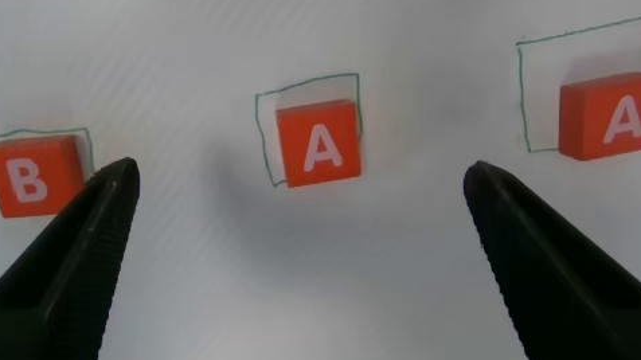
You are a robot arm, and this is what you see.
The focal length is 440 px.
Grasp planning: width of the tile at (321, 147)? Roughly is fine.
3 centimeters

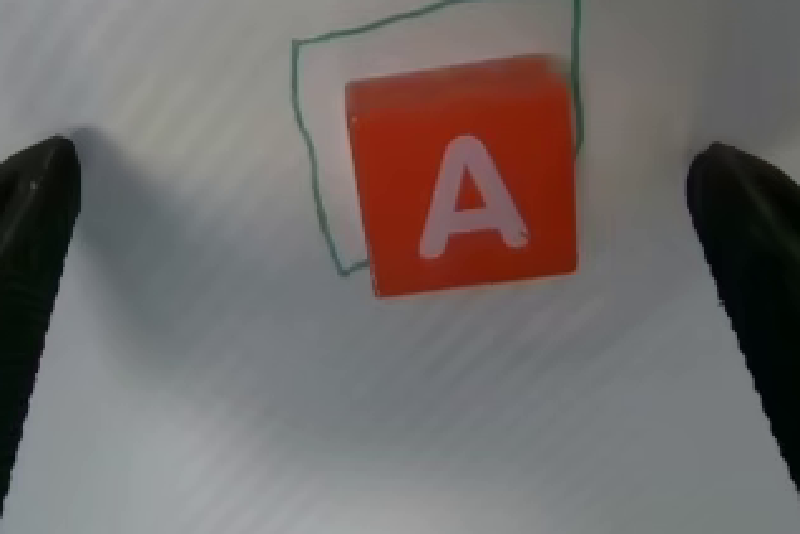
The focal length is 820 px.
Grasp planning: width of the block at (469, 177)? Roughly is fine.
3 centimeters

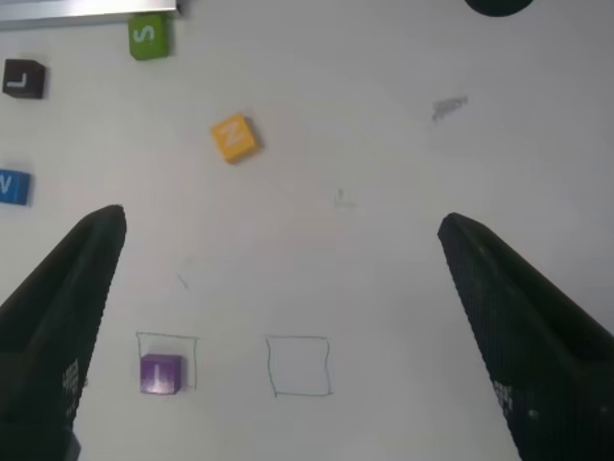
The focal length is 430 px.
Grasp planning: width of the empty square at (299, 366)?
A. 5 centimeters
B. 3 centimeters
A. 5 centimeters

